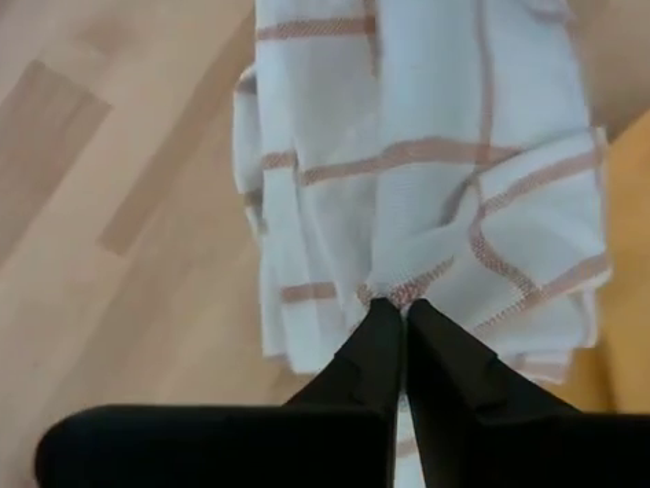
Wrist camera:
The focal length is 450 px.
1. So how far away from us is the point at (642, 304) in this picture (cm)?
Approx. 19.1 centimeters
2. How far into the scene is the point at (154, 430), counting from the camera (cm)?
Approx. 3.6 centimeters
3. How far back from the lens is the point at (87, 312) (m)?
Approx. 0.205 meters
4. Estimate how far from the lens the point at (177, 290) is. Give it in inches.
Approx. 8.0 inches
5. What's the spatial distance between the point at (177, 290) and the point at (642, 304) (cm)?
Approx. 21.1 centimeters
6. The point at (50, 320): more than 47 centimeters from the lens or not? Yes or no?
No
